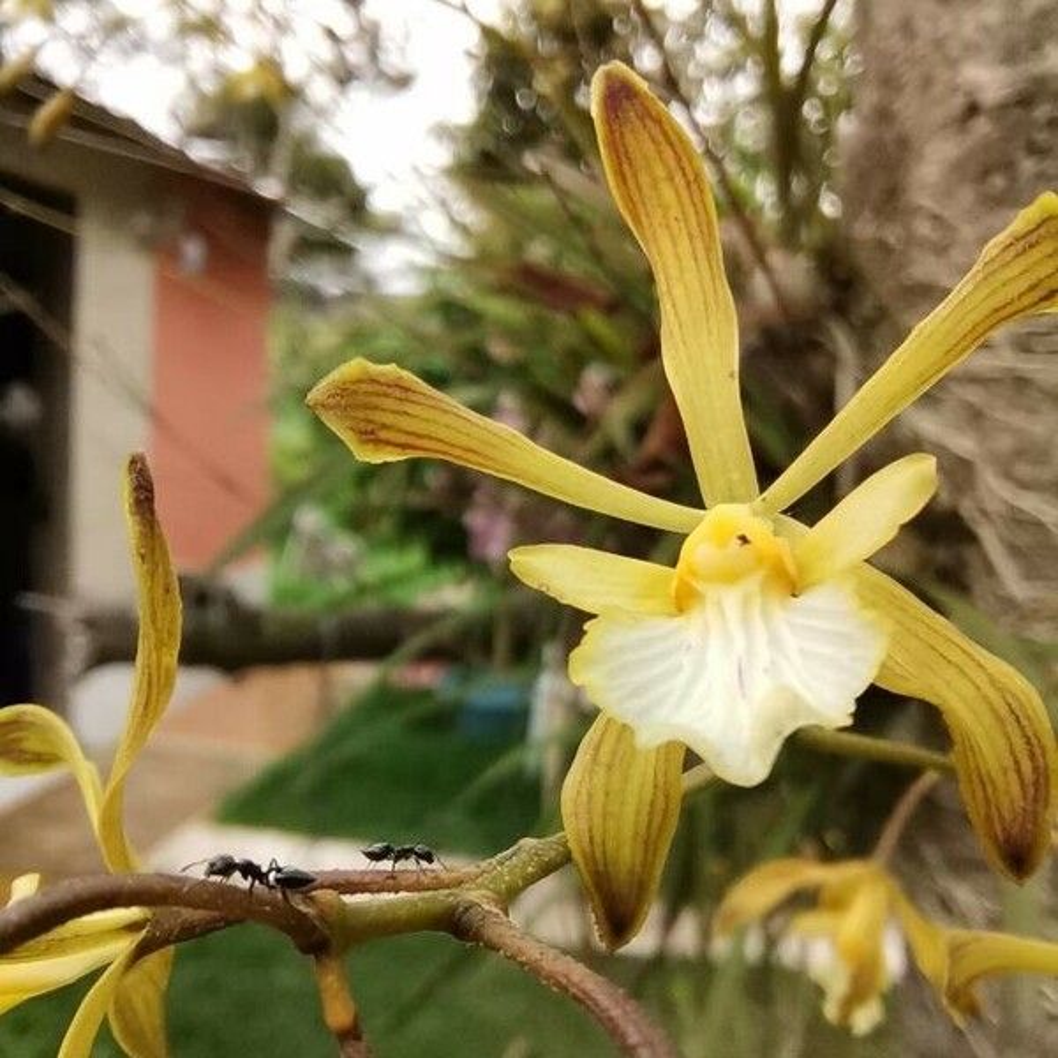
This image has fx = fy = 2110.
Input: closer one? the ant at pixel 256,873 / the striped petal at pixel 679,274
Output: the ant
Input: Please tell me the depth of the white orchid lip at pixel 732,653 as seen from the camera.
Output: 0.124 m
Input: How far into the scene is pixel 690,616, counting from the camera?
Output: 0.129 m
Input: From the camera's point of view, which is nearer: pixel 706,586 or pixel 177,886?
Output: pixel 177,886
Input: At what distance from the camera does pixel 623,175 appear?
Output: 0.133 m
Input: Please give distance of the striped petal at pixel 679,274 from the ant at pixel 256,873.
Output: 0.049 m
